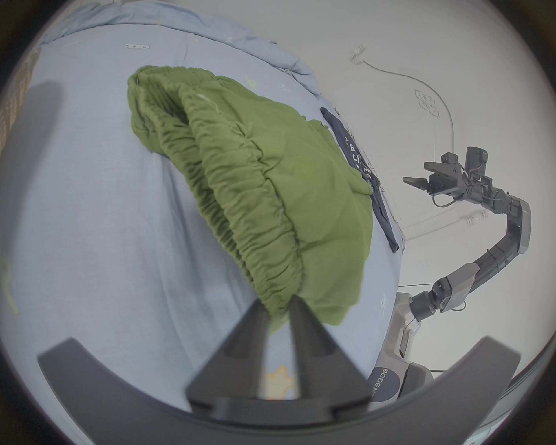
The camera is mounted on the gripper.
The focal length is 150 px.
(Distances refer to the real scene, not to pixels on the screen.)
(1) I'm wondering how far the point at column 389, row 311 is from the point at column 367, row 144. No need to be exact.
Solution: Close to 932 millimeters.
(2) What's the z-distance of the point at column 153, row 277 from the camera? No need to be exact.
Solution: Estimated at 68 millimeters.
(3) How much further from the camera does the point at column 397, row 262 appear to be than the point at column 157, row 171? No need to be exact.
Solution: Approximately 397 millimeters.
